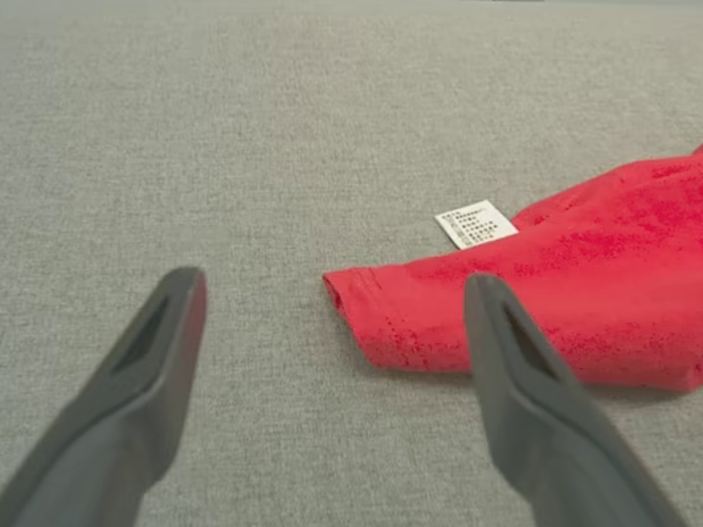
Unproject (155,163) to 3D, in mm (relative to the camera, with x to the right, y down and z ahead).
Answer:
(-89, -46, 289)

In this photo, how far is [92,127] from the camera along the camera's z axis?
0.30 meters

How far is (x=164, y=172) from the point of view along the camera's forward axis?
284 mm

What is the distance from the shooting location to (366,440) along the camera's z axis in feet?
0.69

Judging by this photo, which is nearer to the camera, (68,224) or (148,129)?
(68,224)

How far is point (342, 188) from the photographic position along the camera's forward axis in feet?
0.94

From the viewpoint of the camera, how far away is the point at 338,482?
200 millimetres

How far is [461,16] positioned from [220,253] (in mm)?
277

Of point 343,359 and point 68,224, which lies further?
point 68,224

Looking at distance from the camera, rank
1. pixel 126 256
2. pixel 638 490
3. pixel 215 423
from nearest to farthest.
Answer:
pixel 638 490, pixel 215 423, pixel 126 256

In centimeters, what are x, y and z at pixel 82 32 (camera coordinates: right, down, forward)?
(-16.3, -14.2, 38.1)

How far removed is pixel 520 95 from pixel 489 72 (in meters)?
0.03

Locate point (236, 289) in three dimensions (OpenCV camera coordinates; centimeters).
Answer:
(-4.4, 0.9, 24.3)

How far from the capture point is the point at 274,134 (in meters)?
0.31

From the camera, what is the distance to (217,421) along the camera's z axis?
0.21 m

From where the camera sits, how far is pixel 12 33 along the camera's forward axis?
0.37 m

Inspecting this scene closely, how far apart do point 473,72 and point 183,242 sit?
20.5cm

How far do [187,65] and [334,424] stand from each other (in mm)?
231

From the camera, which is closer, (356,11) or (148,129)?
(148,129)

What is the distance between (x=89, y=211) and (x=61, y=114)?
3.13 inches

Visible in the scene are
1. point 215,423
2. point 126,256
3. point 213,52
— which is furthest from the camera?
point 213,52

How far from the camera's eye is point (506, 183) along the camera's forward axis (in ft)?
0.98

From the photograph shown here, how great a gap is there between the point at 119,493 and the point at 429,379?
16.3cm
